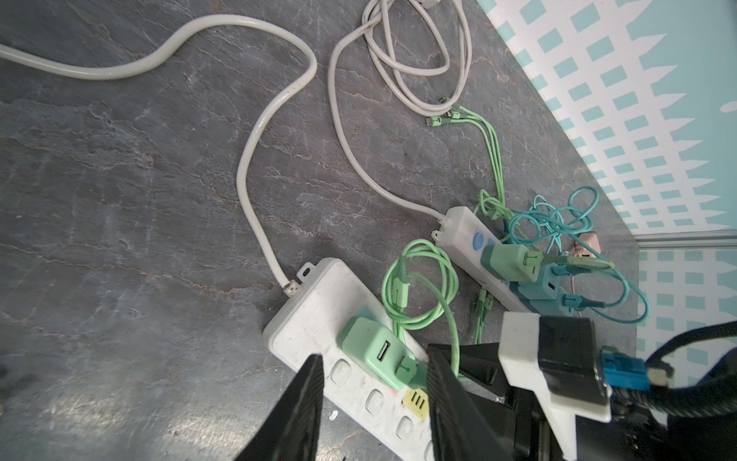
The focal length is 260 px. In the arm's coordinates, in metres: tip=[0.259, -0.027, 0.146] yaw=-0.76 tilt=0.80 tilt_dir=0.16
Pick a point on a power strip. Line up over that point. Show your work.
Power strip: at (334, 296)
Going straight down, the gripper lands at: (290, 317)
Error right in the picture: about 0.034 m
Error up in the picture: about 0.011 m
Picture right, in the arm's axes = (cos(yaw), sin(yaw)) = (cos(-0.76), sin(-0.76)) = (0.725, -0.689)
Picture up, in the arm's axes = (-sin(yaw), cos(yaw)) = (0.689, 0.725)
Move = error right * picture right + error up * picture up = 0.034 * (0.725, -0.689) + 0.011 * (0.689, 0.725) = (0.032, -0.015) m
Target = tip + move = (0.259, -0.027) + (0.032, -0.015) = (0.291, -0.042) m
Distance to move = sqrt(0.032^2 + (-0.015)^2) = 0.035 m
Lined up before the move (within 0.02 m)? 0.035 >= 0.02, so no
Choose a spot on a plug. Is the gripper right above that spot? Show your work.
Plug: at (510, 261)
Going straight down, the gripper lands at: (290, 317)
Error right in the picture: about 0.217 m
Error up in the picture: about 0.036 m
Picture right, in the arm's axes = (cos(yaw), sin(yaw)) = (cos(-0.76), sin(-0.76)) = (0.725, -0.689)
Picture up, in the arm's axes = (-sin(yaw), cos(yaw)) = (0.689, 0.725)
Move = error right * picture right + error up * picture up = 0.217 * (0.725, -0.689) + 0.036 * (0.689, 0.725) = (0.182, -0.123) m
Target = tip + move = (0.259, -0.027) + (0.182, -0.123) = (0.441, -0.150) m
Distance to move = sqrt(0.182^2 + (-0.123)^2) = 0.220 m
Lined up (within 0.02 m)? 0.220 >= 0.02, so no
